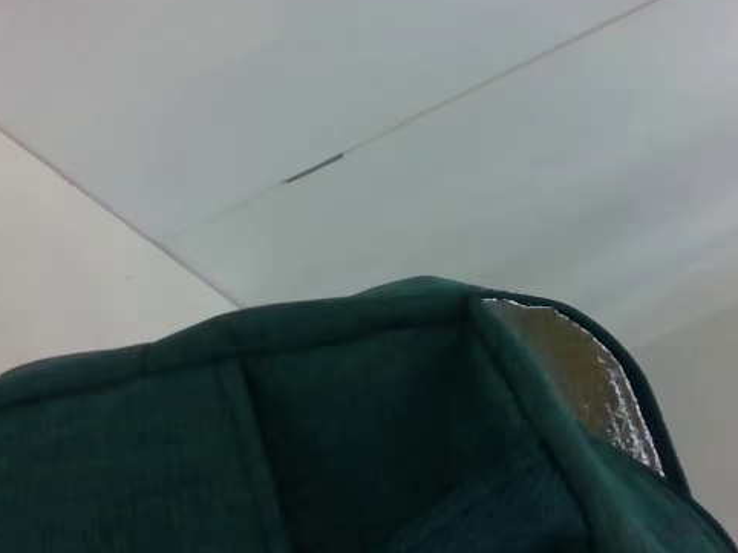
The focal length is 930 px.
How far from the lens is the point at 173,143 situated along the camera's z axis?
54.8 cm

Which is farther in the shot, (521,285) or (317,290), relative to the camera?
(521,285)

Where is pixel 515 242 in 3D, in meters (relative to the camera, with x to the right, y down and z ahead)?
(0.138, -0.032, 0.883)

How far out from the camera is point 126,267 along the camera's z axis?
0.582 m

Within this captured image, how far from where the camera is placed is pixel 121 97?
0.493m

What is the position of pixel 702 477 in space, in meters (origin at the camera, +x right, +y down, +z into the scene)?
(0.537, 0.325, 1.506)

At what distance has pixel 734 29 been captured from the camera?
0.650 meters

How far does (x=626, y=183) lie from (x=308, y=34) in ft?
1.407

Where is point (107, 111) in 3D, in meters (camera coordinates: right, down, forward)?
(-0.138, -0.088, 0.500)

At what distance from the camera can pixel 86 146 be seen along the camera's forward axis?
0.521 metres

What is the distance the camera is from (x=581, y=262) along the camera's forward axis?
1.009 meters

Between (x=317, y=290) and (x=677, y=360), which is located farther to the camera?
(x=677, y=360)

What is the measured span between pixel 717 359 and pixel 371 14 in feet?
3.967

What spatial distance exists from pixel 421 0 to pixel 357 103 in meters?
0.090

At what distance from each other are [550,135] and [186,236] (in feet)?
0.910

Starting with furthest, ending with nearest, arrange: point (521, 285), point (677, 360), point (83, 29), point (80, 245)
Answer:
1. point (677, 360)
2. point (521, 285)
3. point (80, 245)
4. point (83, 29)

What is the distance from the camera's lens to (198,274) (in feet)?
2.342

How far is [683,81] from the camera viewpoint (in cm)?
69.1

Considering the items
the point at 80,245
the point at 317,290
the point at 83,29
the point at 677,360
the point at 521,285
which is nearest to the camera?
the point at 83,29

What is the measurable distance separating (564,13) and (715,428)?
112.9cm

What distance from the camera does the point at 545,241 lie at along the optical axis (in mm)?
905

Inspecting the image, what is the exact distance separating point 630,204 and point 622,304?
380mm
